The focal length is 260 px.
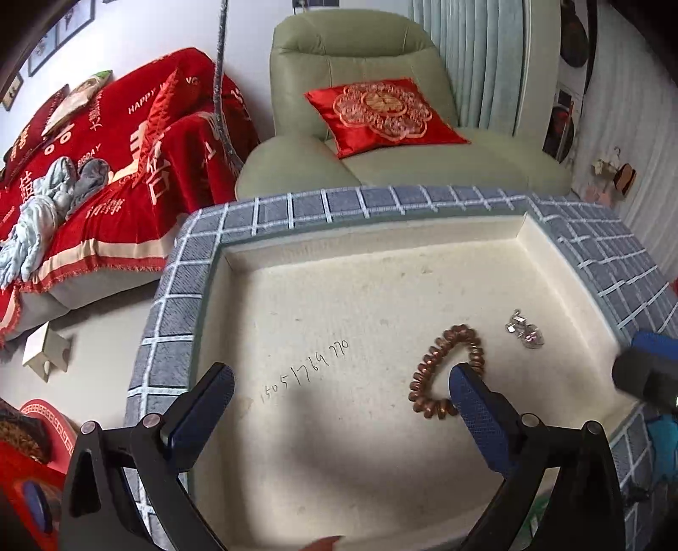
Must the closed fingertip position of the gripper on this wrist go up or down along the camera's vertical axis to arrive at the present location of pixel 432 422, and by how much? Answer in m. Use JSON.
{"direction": "down", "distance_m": 0.039}

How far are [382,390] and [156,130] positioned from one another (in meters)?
0.91

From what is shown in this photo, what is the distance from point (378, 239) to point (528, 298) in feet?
0.45

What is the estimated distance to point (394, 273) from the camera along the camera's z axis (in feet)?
0.66

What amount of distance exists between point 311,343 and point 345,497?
0.319 ft

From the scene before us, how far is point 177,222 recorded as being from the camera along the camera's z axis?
595 mm

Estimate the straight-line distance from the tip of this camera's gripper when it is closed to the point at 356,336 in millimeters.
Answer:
37

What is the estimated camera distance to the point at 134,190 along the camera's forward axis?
0.58 meters

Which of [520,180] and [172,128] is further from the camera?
[520,180]

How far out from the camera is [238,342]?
0.17 m

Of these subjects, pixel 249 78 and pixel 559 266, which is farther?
pixel 249 78

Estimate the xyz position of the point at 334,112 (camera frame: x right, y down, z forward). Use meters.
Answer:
(-0.024, -0.541, 0.669)

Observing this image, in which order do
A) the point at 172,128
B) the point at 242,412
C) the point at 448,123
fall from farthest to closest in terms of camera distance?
the point at 448,123 → the point at 172,128 → the point at 242,412

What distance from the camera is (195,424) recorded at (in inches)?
2.75

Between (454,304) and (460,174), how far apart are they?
484 mm

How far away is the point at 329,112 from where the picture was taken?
0.68 m

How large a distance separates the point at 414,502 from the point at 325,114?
2.961 ft

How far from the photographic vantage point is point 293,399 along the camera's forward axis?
14.0 centimetres

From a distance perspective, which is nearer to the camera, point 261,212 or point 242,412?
point 242,412

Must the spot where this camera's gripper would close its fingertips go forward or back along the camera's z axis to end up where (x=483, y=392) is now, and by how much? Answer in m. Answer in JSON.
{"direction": "back", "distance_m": 0.049}

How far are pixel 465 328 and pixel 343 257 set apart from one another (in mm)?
112

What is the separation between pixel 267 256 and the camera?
0.660 ft

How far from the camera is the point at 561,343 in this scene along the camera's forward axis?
14.8cm

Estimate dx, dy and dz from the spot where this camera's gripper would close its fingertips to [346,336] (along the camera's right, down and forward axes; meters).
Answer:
(0.003, -0.005, 0.035)

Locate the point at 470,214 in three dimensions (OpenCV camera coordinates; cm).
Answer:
(11.5, -6.7, 20.6)

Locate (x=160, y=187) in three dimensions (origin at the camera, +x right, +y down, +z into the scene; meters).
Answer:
(-0.460, -0.260, 0.510)

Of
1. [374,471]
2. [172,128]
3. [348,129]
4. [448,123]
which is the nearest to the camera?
[374,471]
